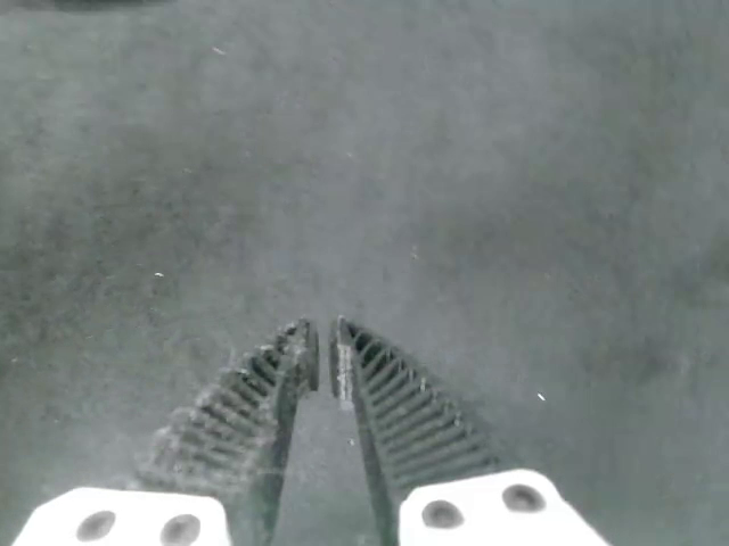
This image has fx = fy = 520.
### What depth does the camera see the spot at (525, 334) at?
20.2 centimetres

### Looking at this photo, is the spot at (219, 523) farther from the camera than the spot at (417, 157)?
nope

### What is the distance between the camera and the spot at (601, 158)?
19.7 centimetres

